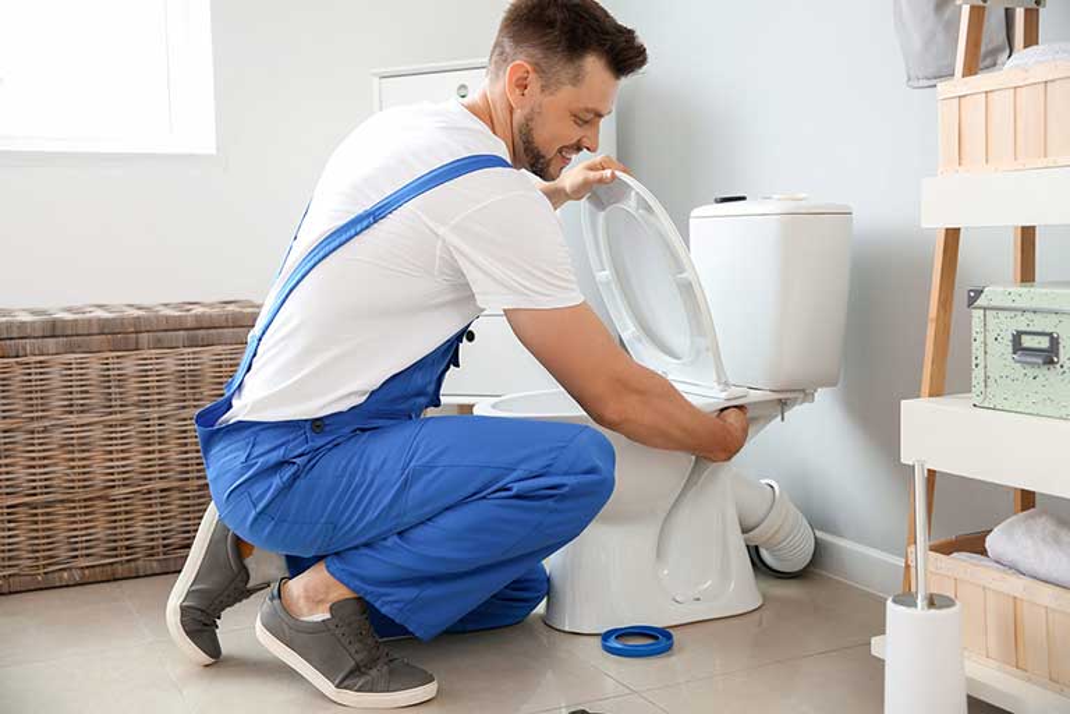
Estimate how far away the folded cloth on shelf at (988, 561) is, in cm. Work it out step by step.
Edges: (952, 554), (1018, 572)
Actual size ≈ 9.9 cm
Apparent size = √((1018 − 952)² + (572 − 554)²) = 68 px
Focal length ≈ 1240 px
Depth = focal length × actual size / apparent size = 1240 × 9.9 / 68 = 180.5 cm
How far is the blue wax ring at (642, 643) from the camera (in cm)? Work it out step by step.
Edges: (600, 641), (674, 641)
Actual size ≈ 12.6 cm
Apparent size = 674 − 600 = 74 px
Depth = focal length × actual size / apparent size = 1240 × 12.6 / 74 = 211.1 cm
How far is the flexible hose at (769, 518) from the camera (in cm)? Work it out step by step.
Edges: (735, 475), (805, 567)
Actual size ≈ 22.9 cm
Apparent size = √((805 − 735)² + (567 − 475)²) = 116 px
Depth = focal length × actual size / apparent size = 1240 × 22.9 / 116 = 244.8 cm
